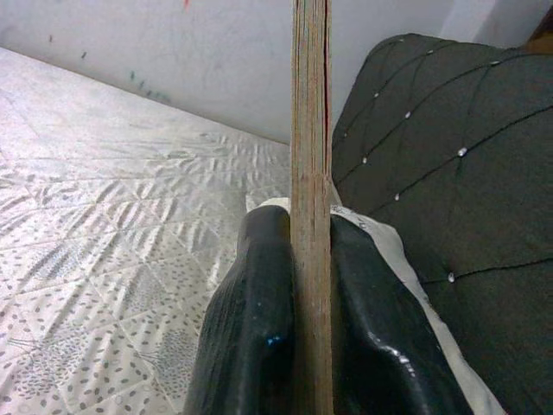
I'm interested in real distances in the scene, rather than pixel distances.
- distance from the spot at pixel (505,386) to the spot at pixel (393,133): 0.668 meters
- far object the spot at pixel (24,111) vs the spot at pixel (505,386): the spot at pixel (24,111)
- depth to the spot at pixel (530,395): 0.443 meters
- the spot at pixel (454,273) distance from viewpoint: 0.617 meters
- depth to the spot at pixel (96,353): 0.463 meters
- which farther the spot at pixel (393,133) or the spot at pixel (29,367): the spot at pixel (393,133)
